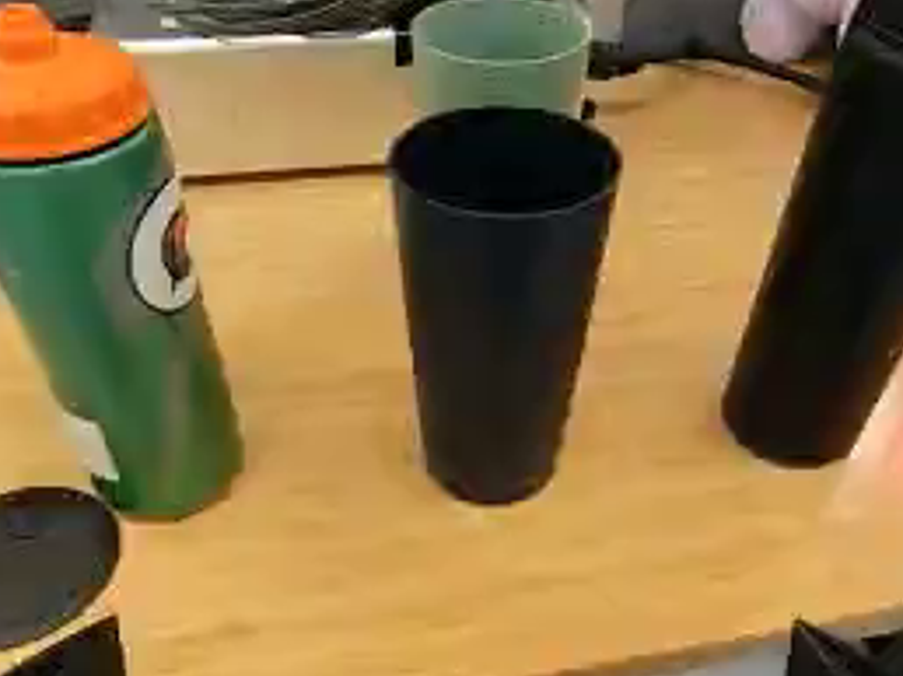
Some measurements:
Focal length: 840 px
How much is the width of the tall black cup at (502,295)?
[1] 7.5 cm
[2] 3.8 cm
1
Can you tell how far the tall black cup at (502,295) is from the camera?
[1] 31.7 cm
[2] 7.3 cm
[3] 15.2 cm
1
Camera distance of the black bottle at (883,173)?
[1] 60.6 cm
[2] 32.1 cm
2
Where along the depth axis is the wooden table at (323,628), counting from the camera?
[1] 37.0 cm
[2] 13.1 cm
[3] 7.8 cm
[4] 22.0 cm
1
